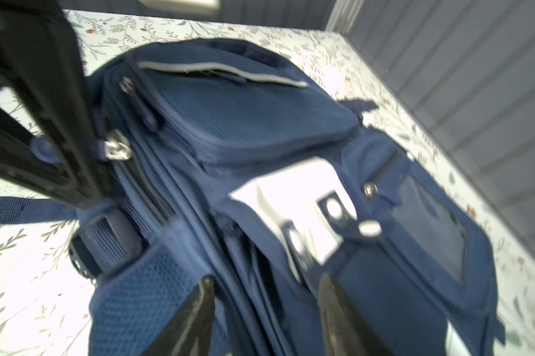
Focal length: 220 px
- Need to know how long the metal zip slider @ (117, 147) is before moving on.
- 18 mm.
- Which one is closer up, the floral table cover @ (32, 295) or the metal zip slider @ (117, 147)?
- The metal zip slider.
